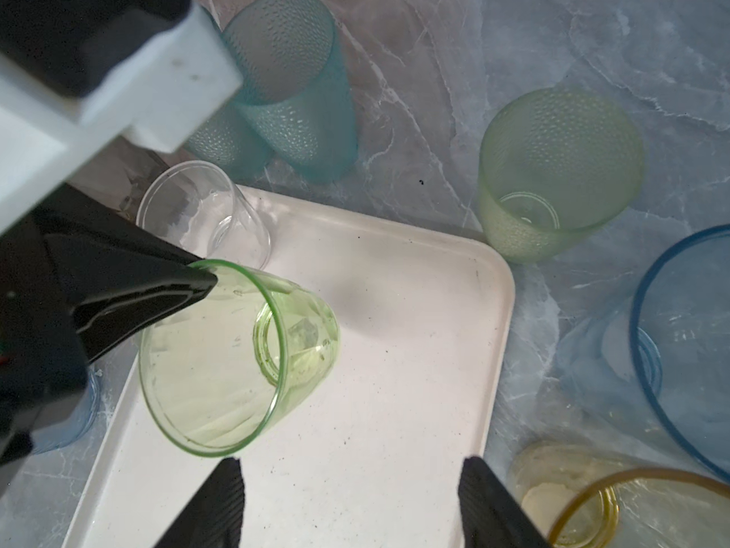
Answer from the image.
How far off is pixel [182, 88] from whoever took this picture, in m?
0.076
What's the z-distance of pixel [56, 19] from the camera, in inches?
2.3
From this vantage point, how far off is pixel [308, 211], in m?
0.319
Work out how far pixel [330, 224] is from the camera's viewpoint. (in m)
0.315
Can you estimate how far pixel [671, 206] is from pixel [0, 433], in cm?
35.7
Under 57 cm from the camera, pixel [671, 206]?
Yep.
